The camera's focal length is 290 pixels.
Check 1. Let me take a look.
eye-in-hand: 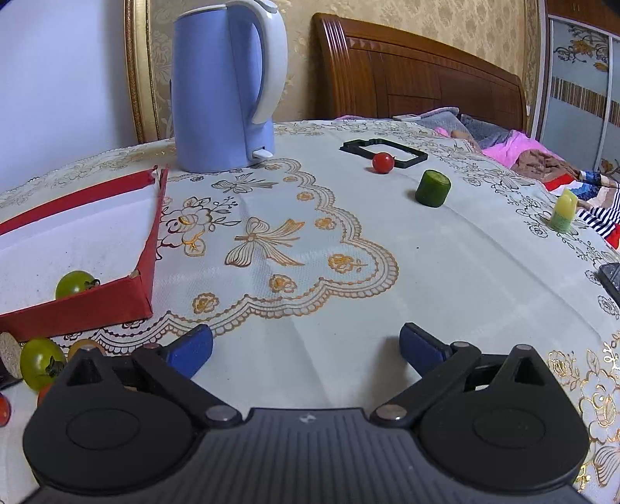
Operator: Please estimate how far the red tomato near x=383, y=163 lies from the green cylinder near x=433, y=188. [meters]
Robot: 0.090 metres
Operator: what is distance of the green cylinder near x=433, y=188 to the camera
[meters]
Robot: 0.269 metres
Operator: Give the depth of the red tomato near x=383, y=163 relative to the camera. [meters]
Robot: 0.338 metres
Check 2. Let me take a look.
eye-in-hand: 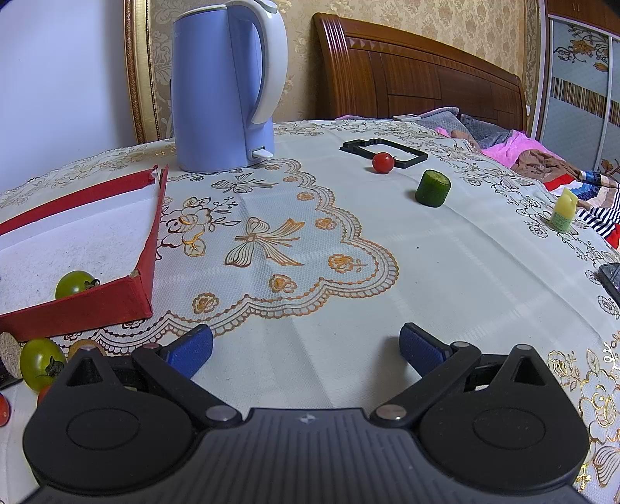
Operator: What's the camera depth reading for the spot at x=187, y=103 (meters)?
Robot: 0.306 metres
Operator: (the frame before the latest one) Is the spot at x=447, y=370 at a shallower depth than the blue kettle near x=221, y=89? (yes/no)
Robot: yes
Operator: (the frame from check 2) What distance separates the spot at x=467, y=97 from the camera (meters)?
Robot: 1.182 metres
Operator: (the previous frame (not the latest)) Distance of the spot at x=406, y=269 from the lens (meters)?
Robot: 0.200 metres
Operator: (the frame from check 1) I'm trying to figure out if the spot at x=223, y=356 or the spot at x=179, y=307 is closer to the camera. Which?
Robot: the spot at x=223, y=356
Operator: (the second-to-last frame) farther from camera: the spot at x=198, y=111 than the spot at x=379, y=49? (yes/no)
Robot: no
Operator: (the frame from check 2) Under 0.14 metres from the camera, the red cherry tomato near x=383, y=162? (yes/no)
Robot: no
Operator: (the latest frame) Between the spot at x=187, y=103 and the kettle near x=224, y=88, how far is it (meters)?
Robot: 0.053 metres
